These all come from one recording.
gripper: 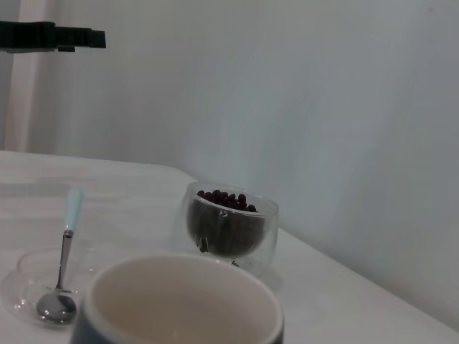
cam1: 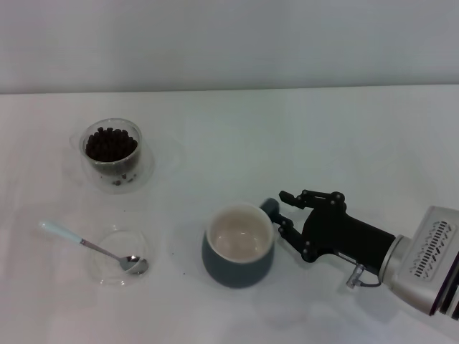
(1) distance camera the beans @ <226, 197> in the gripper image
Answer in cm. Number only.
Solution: 39.9
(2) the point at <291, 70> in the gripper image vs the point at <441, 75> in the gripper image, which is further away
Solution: point at <291, 70> in the gripper image
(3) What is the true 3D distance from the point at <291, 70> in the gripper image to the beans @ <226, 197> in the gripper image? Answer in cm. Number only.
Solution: 25.9
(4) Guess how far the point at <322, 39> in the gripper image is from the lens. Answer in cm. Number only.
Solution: 55.4
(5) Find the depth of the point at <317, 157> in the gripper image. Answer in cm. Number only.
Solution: 56.0
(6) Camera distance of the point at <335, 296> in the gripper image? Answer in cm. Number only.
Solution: 43.6
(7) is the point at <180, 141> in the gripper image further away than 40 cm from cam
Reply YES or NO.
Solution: YES
